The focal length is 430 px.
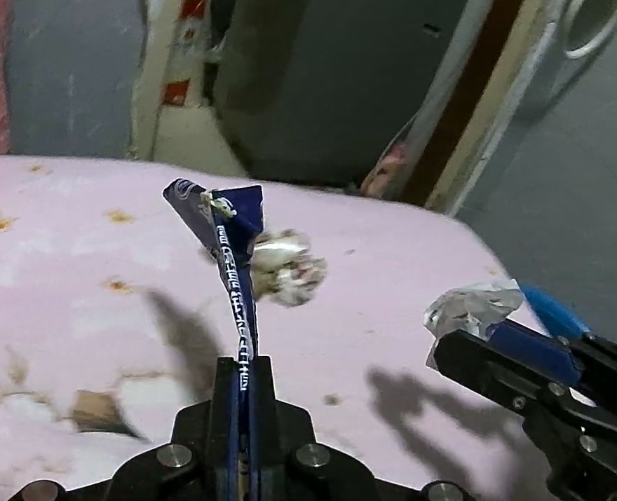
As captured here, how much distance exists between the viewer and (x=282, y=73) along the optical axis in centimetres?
104.1

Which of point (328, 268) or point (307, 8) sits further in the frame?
point (307, 8)

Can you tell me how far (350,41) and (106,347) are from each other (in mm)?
1062

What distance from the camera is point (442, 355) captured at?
6.06 inches

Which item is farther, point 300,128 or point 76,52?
point 300,128

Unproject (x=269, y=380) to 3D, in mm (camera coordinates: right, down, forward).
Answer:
(-9, 33, 105)

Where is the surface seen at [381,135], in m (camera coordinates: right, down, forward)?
(0.229, -0.349, 1.279)

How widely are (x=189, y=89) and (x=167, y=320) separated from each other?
1481 millimetres

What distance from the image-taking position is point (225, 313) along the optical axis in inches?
8.14

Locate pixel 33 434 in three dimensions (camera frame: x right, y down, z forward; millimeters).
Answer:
(-93, 65, 117)

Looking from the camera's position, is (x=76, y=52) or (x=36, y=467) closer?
(x=36, y=467)

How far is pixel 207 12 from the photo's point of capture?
4.424 feet

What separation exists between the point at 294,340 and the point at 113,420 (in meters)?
0.097

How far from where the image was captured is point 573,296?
808 mm

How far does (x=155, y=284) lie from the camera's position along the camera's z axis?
0.201 metres

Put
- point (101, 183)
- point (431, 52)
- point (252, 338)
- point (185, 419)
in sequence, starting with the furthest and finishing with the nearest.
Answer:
point (431, 52), point (101, 183), point (252, 338), point (185, 419)

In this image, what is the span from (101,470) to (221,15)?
1.585m

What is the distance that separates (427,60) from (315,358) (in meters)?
1.182

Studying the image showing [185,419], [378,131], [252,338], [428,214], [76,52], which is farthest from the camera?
[378,131]

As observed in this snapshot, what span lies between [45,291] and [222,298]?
88 mm

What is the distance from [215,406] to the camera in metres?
0.092

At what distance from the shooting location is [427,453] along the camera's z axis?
17.8cm

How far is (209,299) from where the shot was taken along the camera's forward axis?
210 millimetres
